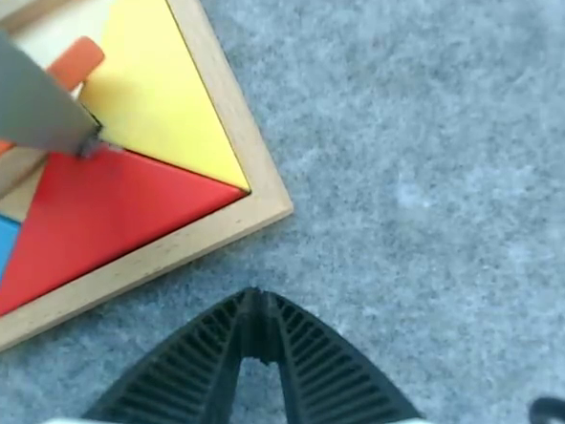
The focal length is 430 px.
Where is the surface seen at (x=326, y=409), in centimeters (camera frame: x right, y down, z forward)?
(0.8, 3.8, 8.3)

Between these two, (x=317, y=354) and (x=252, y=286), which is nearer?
(x=317, y=354)

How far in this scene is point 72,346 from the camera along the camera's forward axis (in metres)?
0.146

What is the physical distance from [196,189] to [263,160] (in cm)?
2.3

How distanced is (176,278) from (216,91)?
2.47 inches

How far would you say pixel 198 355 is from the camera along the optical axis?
0.095 m

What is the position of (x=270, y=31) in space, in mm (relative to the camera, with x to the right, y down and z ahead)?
(-4, -62, 149)

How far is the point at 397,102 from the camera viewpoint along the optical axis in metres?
0.138

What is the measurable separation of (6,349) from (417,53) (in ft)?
0.558

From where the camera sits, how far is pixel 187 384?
0.087m

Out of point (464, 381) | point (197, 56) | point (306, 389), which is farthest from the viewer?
point (197, 56)

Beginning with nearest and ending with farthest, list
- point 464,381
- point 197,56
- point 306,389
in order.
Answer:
point 306,389 < point 464,381 < point 197,56

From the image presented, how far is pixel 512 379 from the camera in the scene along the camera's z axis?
0.121 m

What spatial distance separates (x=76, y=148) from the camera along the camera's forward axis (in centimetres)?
13.6

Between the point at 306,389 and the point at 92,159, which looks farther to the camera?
the point at 92,159

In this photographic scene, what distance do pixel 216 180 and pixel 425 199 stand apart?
0.065 metres

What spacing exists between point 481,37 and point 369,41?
35mm

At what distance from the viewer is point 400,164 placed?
13.5cm

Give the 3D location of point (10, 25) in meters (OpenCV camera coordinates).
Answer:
(-0.101, -0.070, 0.163)

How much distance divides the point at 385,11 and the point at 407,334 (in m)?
0.104

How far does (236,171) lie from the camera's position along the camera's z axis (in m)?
0.135

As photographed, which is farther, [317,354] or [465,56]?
[465,56]

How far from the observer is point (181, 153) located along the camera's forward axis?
0.456 ft
